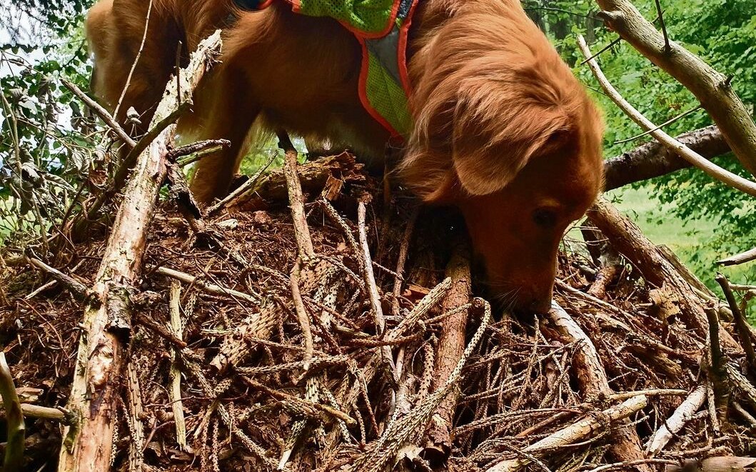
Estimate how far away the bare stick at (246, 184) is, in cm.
135.8
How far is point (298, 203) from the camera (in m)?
1.22
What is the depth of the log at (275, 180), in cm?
132.1
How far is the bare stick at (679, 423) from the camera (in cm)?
104.5
